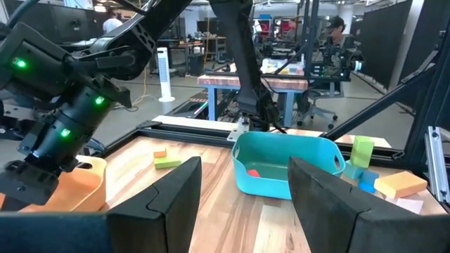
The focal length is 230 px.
(1) how far and which way, in camera directions (left/right, up/down, forward/back), is the orange block at pixel [401, 185] from the orange tray at pixel [83, 190]? Use inches. Count right and up and forward as positive. Answer in JSON.
Solution: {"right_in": 20.0, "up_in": 1.7, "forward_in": -5.4}
(2) Tell me: is the orange block at pixel [401, 185] closer to or farther from the camera than the green block at pixel [363, 143]? Answer in JSON.
Solution: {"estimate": "closer"}
(3) If someone slid the orange block at pixel [401, 185] over to the green block at pixel [363, 143], would it travel up or down in the frame? Answer in JSON.
Solution: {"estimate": "up"}
